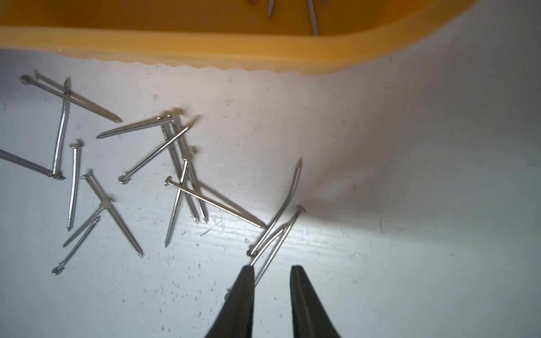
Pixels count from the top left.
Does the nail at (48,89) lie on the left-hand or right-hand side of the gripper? Left
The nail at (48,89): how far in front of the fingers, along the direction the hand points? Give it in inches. 3 in
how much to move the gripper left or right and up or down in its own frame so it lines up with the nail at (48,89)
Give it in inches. 6 in left, then 3 in up
